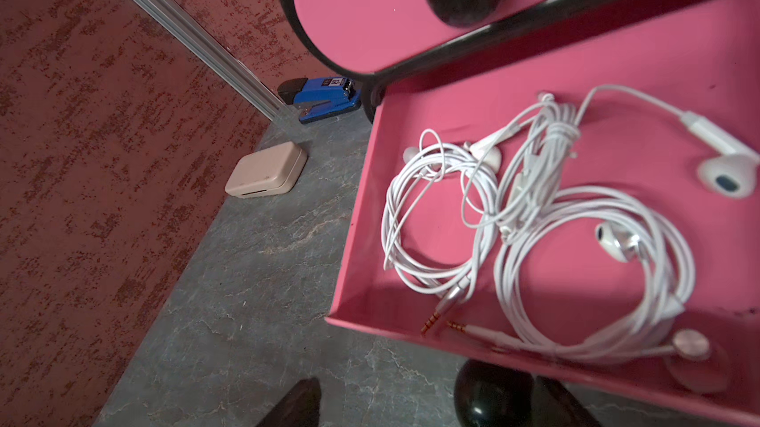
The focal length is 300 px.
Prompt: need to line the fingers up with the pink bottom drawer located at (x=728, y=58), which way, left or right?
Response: Right.

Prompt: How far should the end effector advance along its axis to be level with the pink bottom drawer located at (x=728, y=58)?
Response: 62 millimetres.

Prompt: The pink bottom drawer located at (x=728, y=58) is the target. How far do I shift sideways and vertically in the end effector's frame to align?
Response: 112 millimetres right, then 90 millimetres up.

